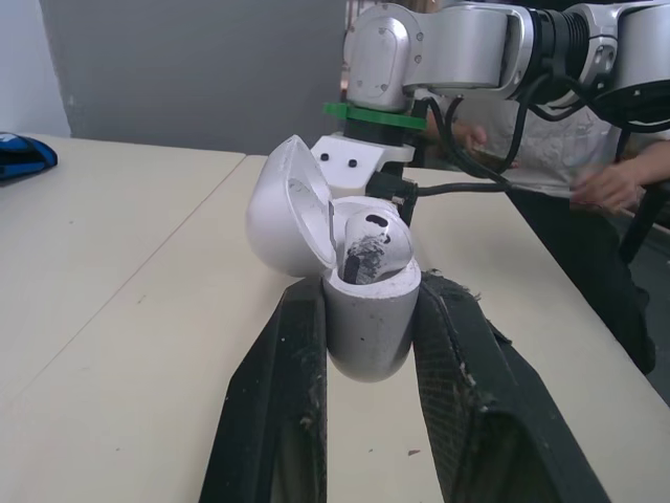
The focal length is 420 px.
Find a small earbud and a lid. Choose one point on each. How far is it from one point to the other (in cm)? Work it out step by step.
Small earbud: at (378, 238), depth ≈ 8.2 cm
Lid: at (289, 212), depth ≈ 8.9 cm
Gap across the image ≈ 1.9 cm
Depth gap = 8.9 - 8.2 = 0.7 cm
Distance = √(gap across the image² + depth gap²) = √(1.9² + 0.7²) = 2.0 cm
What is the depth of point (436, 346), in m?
0.073
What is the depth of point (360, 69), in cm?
28.4
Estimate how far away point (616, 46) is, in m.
0.255
